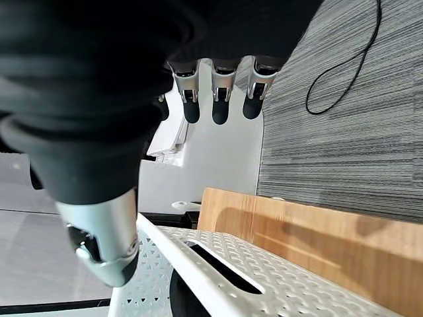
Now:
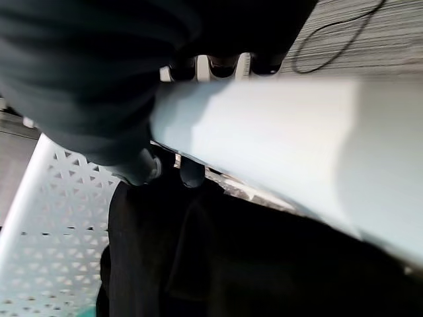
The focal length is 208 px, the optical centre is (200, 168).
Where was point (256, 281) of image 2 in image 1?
out of view
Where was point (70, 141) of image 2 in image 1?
on the gripper
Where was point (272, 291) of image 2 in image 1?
out of view
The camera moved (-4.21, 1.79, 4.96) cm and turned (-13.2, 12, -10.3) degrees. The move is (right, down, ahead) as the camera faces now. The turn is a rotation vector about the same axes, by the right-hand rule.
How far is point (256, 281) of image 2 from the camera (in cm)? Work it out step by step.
Same point in image 1: out of view, so can't triangulate
Depth by eye: about 11.1 cm
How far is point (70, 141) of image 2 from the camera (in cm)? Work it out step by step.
Same point in image 1: it moves with the camera, so can't triangulate
Depth by eye: about 6.7 cm
